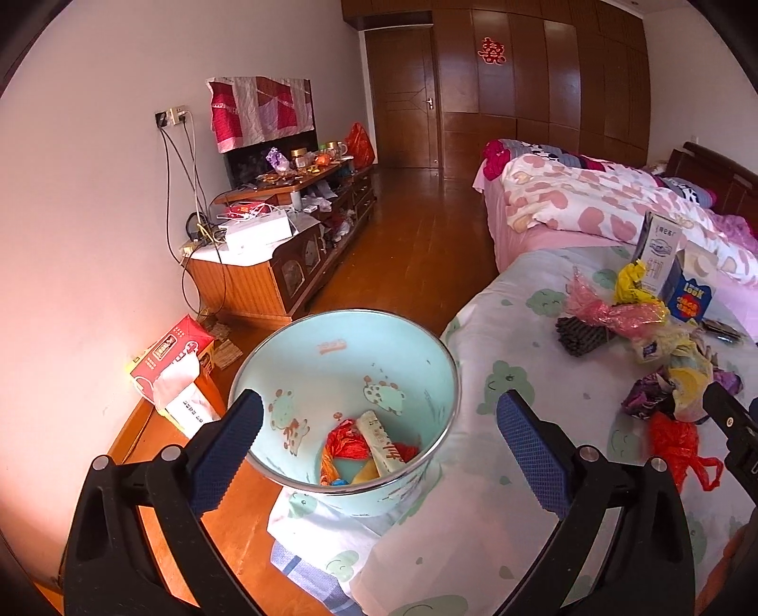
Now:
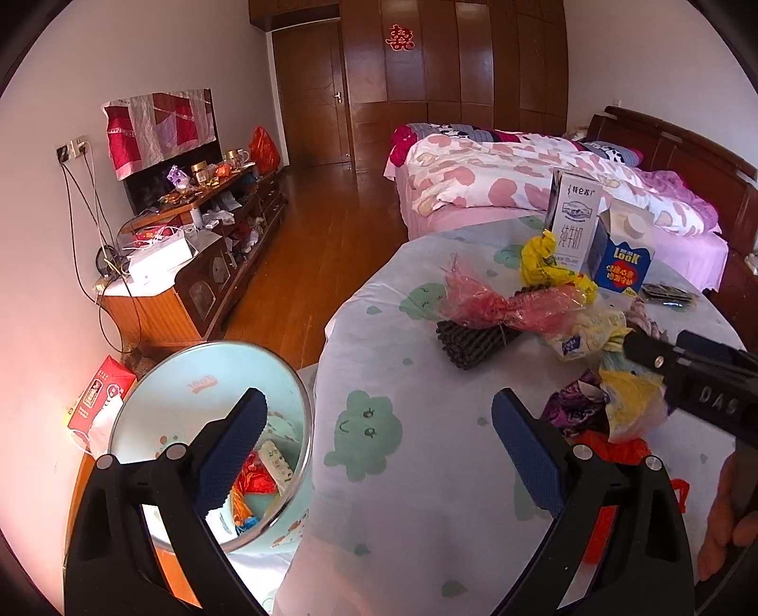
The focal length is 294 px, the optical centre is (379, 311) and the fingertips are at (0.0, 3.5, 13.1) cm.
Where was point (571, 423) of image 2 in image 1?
[646, 405]
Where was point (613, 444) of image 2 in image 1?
[676, 420]
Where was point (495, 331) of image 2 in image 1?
[601, 330]
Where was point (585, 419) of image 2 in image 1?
[656, 403]
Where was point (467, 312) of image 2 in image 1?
[584, 312]
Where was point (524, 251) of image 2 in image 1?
[620, 274]
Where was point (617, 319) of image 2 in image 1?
[683, 335]
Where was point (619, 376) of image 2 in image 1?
[682, 370]
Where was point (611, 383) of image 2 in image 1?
[677, 376]
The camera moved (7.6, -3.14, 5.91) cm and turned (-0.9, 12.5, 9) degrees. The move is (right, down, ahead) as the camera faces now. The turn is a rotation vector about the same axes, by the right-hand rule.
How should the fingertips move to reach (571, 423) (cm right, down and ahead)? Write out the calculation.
In image 1: (646, 405)
Lens distortion: too large to triangulate
Depth by eye ≈ 15.1 cm
Right of the camera ≈ 12.5 cm
Down from the camera ≈ 7.3 cm
From the fingertips = (right, down, depth) − fingertips = (12.5, 7.3, 15.1) − (0.0, 3.5, 13.1) = (12.5, 3.8, 2.0) cm
Between the fingers? no
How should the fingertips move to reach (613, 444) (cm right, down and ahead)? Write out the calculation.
In image 1: (676, 420)
Lens distortion: too large to triangulate
Depth by eye ≈ 12.3 cm
Right of the camera ≈ 14.4 cm
Down from the camera ≈ 8.2 cm
From the fingertips = (right, down, depth) − fingertips = (14.4, 8.2, 12.3) − (0.0, 3.5, 13.1) = (14.4, 4.7, -0.8) cm
Between the fingers? no
